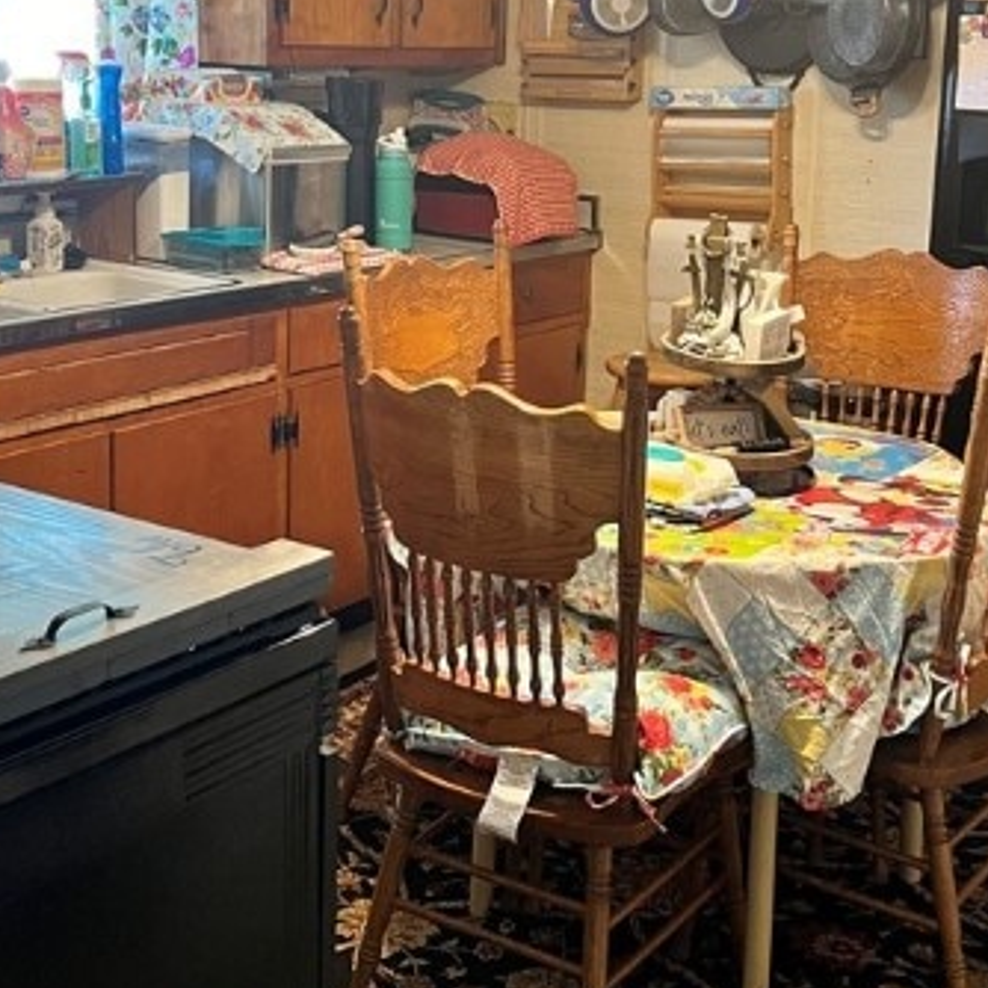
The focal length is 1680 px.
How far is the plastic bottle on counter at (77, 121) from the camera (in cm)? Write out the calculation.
Edge pixels: (76, 51), (85, 176)
True span: about 28.7 cm
Span in the image = sqrt((85 - 76)^2 + (176 - 51)^2) = 125 px
Distance from the camera = focal length * true span / span in the image = 1680 * 28.7 / 125 = 385.7 cm
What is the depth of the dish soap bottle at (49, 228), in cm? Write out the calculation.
Edge pixels: (44, 193), (44, 273)
True span: about 17.9 cm
Span in the image = 273 - 193 = 80 px
Distance from the camera = focal length * true span / span in the image = 1680 * 17.9 / 80 = 375.9 cm
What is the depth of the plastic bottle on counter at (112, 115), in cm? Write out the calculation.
Edge pixels: (108, 57), (112, 176)
True span: about 27.4 cm
Span in the image = sqrt((112 - 108)^2 + (176 - 57)^2) = 119 px
Distance from the camera = focal length * true span / span in the image = 1680 * 27.4 / 119 = 386.8 cm
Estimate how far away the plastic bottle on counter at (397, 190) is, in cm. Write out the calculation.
Edge pixels: (395, 128), (394, 252)
True span: about 31.6 cm
Span in the image = sqrt((395 - 394)^2 + (252 - 128)^2) = 124 px
Distance from the camera = focal length * true span / span in the image = 1680 * 31.6 / 124 = 428.1 cm
